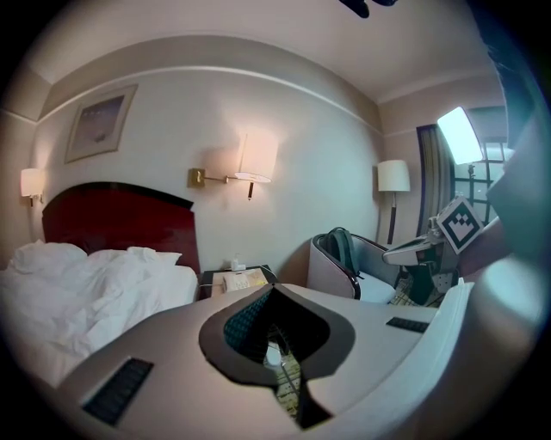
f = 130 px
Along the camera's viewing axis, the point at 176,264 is 0.802 meters out.
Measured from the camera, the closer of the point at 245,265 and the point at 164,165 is the point at 164,165.
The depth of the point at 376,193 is 1.575 meters.
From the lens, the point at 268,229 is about 1.046 meters away.
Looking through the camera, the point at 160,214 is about 0.734 meters away.
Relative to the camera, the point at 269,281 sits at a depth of 0.833 meters.
